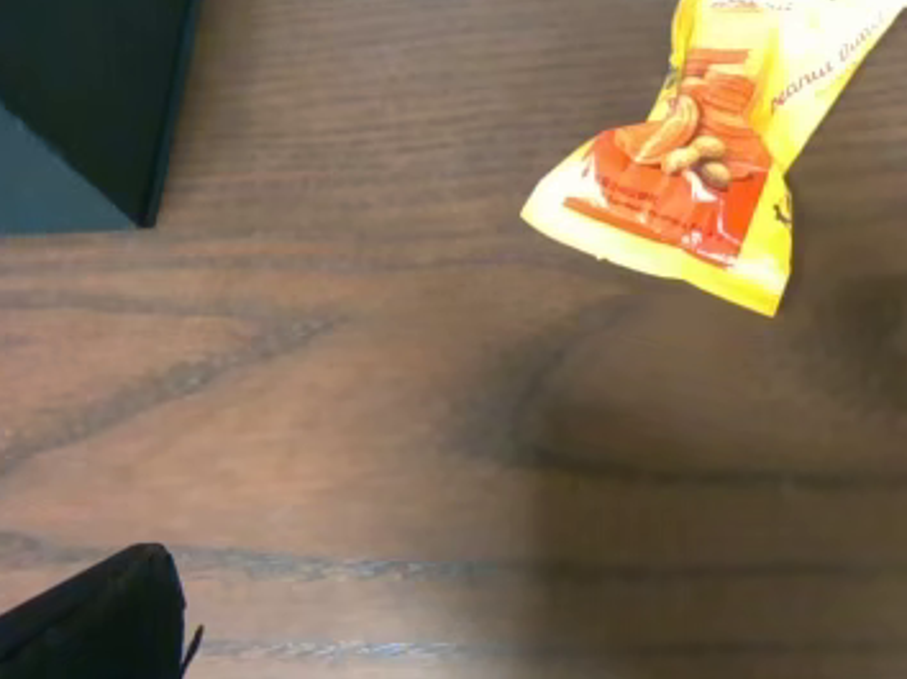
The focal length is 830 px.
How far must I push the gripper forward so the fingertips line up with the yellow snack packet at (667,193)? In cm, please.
approx. 11.8 cm
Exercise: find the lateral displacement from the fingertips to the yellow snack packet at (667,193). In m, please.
right: 0.022 m
